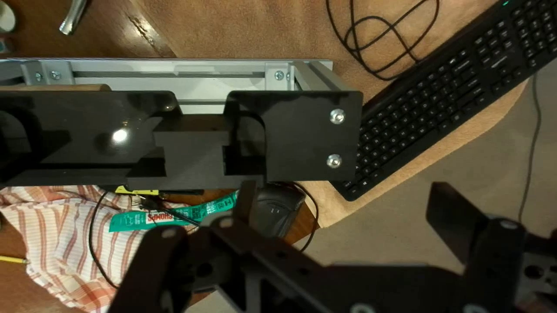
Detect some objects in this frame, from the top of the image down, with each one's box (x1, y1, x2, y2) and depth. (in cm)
- black keyboard: [331, 0, 557, 201], 50.0 cm
- brown leather mat: [133, 0, 524, 227], 48.8 cm
- black computer mouse: [249, 183, 305, 237], 56.8 cm
- striped cloth: [0, 186, 145, 312], 57.6 cm
- green snack wrapper: [109, 191, 238, 232], 55.4 cm

